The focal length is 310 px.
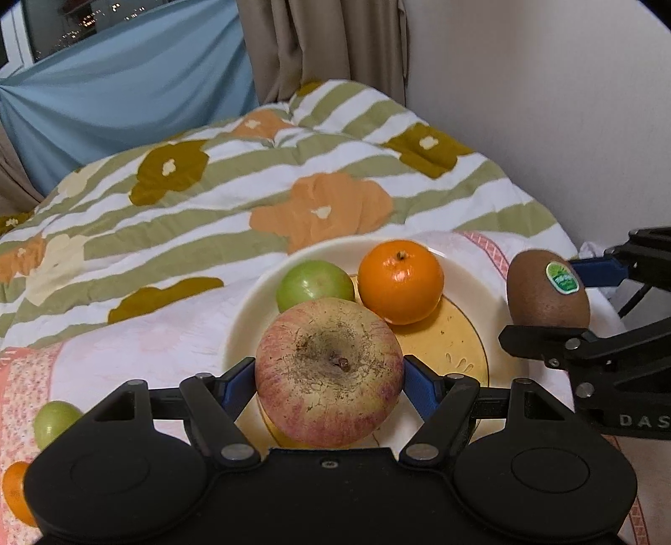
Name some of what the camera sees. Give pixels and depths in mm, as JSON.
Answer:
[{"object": "cream plate", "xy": [247, 323], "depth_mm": 216}, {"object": "orange", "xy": [401, 280], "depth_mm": 202}, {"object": "large red-yellow apple", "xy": [328, 372], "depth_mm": 123}, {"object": "green fruit", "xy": [315, 285], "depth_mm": 204}, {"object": "flowered striped quilt", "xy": [293, 189], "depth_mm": 662}, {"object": "pink-white cloth", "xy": [146, 331], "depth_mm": 248}]

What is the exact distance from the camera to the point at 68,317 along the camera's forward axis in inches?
20.44

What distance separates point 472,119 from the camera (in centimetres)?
88.9

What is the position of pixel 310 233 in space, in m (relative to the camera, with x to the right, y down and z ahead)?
(-0.037, -0.108, 0.577)

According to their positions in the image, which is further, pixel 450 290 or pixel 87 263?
pixel 87 263

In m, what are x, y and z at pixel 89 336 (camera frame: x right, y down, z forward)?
(-0.254, 0.047, 0.257)

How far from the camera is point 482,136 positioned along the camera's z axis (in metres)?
0.88

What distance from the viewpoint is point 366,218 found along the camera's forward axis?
590mm

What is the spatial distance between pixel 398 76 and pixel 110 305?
1.33 m

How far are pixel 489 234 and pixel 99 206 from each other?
96.2cm

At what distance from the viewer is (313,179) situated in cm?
67.4

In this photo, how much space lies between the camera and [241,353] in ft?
0.67

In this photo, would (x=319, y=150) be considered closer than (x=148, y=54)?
Yes

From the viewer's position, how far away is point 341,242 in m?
0.25

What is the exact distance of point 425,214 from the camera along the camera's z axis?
58.2 centimetres

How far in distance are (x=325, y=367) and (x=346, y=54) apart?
4.096 ft

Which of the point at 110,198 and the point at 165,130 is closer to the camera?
the point at 110,198

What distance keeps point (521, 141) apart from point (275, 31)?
0.88m
